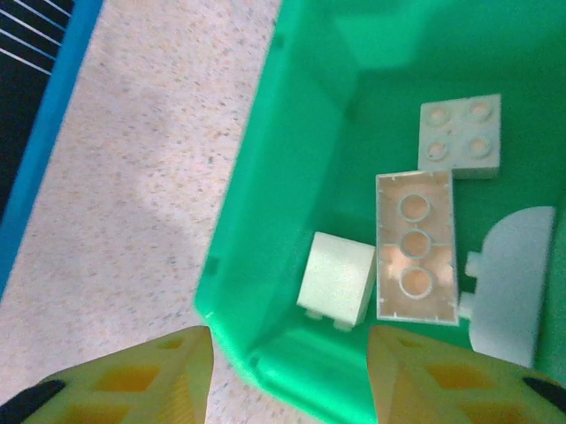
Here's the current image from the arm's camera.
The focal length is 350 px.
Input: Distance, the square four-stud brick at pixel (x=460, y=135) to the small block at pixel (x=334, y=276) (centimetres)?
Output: Looks like 8.4 centimetres.
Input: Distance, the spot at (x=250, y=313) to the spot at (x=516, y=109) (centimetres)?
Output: Looks like 14.8 centimetres.
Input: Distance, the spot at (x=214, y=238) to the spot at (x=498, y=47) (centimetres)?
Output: Looks like 13.8 centimetres.
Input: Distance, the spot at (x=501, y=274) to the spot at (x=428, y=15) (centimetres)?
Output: Looks like 10.4 centimetres.
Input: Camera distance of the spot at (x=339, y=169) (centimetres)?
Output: The camera is 19.1 centimetres from the spot at (x=339, y=169).
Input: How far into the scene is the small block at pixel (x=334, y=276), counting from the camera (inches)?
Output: 6.5 inches or so.
